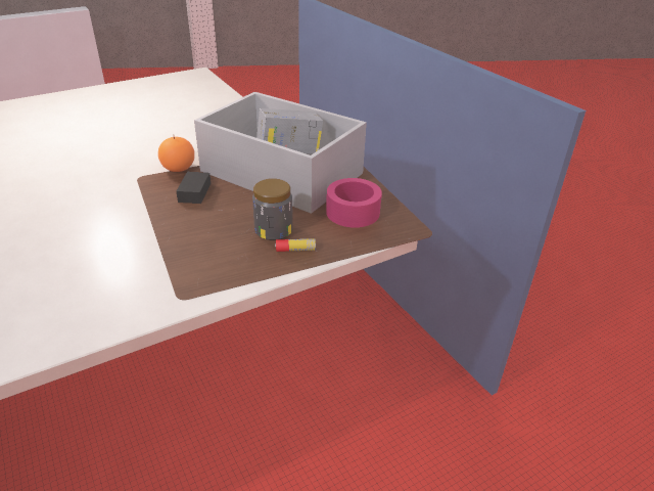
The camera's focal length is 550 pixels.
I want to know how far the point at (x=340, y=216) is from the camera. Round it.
3 feet.
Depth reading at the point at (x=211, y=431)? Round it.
5 feet.
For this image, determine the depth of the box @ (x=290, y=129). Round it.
4 feet.
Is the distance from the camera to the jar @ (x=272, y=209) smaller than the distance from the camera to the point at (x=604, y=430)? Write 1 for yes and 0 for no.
1
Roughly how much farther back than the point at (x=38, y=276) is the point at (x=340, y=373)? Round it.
2 feet.
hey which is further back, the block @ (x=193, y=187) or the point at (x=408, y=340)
The point at (x=408, y=340).
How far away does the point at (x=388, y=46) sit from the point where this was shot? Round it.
5 feet.
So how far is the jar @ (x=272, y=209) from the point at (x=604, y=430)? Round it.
4 feet.
